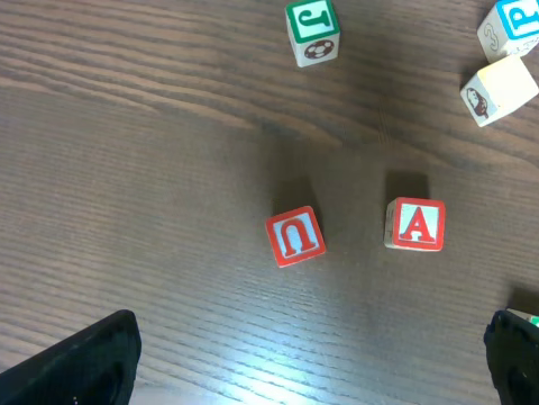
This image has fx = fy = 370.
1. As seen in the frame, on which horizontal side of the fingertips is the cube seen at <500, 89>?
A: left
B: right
B: right
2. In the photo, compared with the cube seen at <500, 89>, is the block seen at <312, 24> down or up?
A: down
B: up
B: up
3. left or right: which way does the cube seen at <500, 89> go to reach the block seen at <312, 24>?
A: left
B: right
A: left
